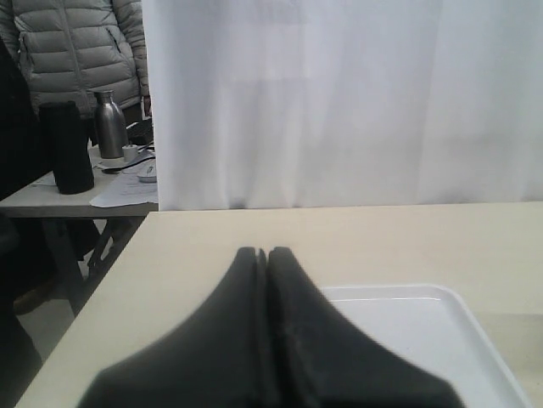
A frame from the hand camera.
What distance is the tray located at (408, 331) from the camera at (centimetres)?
approximately 41.8 centimetres
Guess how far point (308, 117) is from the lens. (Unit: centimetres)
approximately 63.2 centimetres
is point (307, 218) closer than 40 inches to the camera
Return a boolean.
true
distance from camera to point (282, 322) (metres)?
approximately 0.079 metres
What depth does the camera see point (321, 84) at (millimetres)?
approximately 611 millimetres
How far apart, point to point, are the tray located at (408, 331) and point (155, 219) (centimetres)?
approximately 43.0 centimetres
